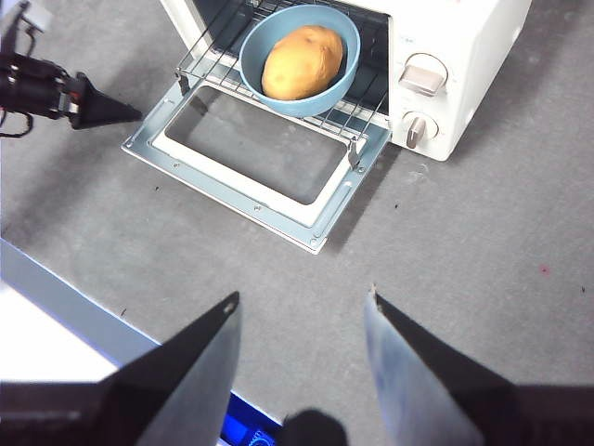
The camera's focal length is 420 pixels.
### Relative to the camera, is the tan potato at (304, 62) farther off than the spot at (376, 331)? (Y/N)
Y

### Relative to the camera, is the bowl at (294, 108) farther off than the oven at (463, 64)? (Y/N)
Y

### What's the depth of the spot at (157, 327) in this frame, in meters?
About 0.470 meters.

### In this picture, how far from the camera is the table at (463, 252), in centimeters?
Estimated at 44.2 centimeters.

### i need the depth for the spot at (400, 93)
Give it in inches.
15.6 inches, roughly.

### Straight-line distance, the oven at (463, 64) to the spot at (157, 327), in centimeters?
Looks like 40.1 centimeters.

